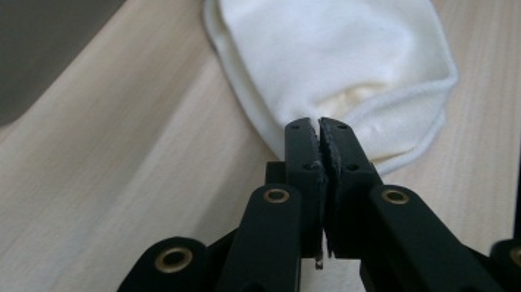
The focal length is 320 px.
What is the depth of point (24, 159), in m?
0.110
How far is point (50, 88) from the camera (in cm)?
12.0
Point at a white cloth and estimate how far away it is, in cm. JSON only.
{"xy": [323, 27], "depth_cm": 13.4}
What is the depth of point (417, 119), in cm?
11.9
